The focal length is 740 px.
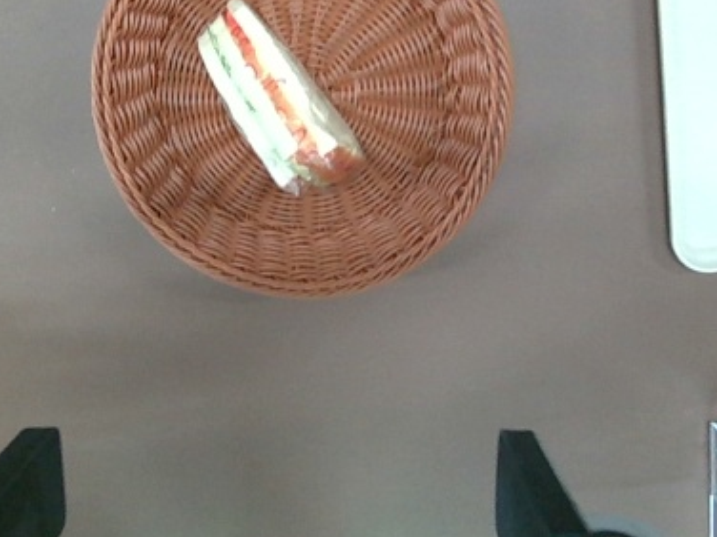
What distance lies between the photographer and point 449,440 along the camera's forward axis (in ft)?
2.177

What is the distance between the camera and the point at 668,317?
0.632 m

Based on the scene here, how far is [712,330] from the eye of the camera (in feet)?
2.094

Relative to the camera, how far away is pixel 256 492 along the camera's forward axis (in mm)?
673

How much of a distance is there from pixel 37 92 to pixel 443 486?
47.7 cm

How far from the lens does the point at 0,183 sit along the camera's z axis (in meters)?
0.570

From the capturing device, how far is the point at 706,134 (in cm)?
58.0

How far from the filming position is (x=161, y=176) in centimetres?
54.7

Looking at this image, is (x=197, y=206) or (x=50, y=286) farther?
(x=50, y=286)

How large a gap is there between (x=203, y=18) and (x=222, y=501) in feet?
1.372

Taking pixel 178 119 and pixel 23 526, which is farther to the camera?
pixel 178 119

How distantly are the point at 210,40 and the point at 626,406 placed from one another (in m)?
0.464

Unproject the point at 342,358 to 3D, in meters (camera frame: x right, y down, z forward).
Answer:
(-0.014, 0.075, 0.633)

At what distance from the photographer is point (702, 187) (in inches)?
23.41

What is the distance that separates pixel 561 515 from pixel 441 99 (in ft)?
1.511

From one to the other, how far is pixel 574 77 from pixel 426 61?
0.388 ft

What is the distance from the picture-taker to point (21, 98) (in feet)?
1.799

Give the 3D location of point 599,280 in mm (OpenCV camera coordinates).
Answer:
(199, 9, 619)

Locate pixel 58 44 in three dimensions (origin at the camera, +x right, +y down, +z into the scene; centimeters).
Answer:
(-22.6, -16.8, 53.6)

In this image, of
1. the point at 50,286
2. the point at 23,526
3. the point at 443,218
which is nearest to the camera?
the point at 23,526

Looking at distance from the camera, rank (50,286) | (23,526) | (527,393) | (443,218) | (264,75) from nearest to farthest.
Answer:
(23,526) → (264,75) → (443,218) → (50,286) → (527,393)

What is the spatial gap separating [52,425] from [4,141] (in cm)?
24.8
